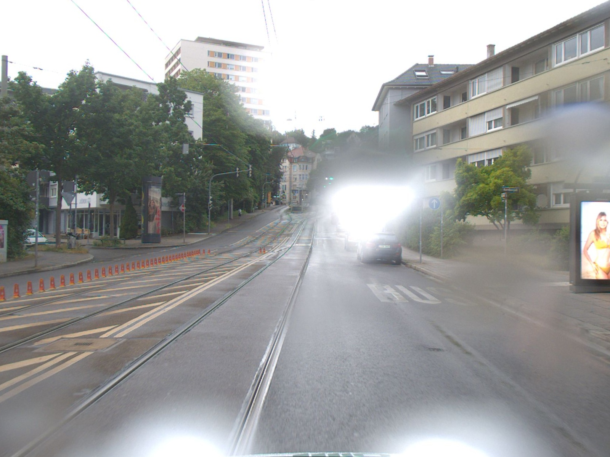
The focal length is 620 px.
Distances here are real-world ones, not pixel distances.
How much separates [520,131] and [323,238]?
18.5 metres

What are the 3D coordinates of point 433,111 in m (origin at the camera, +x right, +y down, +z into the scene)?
(11.02, -9.58, 52.63)

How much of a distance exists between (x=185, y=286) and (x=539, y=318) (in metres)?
8.44

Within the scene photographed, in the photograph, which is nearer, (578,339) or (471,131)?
(578,339)

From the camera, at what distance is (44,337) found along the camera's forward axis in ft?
28.4

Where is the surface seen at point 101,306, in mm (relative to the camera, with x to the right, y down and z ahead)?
(-3849, 1409, 11670)

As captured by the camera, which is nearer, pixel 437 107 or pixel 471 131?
pixel 471 131

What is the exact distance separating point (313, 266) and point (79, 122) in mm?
22349

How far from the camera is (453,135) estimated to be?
52001mm

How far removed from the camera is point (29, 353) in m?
7.42

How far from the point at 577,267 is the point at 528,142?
30.8m

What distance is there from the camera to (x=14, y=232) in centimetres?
2630

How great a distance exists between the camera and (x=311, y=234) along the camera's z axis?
188 ft

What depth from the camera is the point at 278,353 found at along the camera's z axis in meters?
7.54

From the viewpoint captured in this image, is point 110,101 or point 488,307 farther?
point 110,101

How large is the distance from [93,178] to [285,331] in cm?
3798

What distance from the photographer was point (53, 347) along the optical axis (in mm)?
7720

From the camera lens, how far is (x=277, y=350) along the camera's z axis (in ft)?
25.1

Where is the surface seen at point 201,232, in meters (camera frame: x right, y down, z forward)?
(-10.23, 0.38, 60.70)

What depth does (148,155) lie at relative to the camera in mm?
47692

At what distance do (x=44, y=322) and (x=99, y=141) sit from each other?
95.8 feet

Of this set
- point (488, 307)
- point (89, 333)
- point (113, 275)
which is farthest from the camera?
point (113, 275)

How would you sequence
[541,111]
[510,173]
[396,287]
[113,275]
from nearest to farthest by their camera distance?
[396,287], [113,275], [510,173], [541,111]
